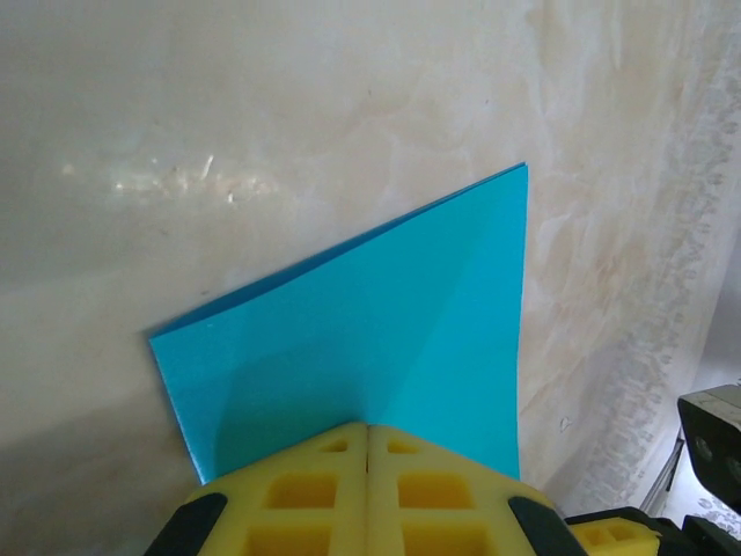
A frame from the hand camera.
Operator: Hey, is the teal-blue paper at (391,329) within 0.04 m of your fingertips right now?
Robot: yes
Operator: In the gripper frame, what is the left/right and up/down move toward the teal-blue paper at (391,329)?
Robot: 0.005 m right / 0.023 m up
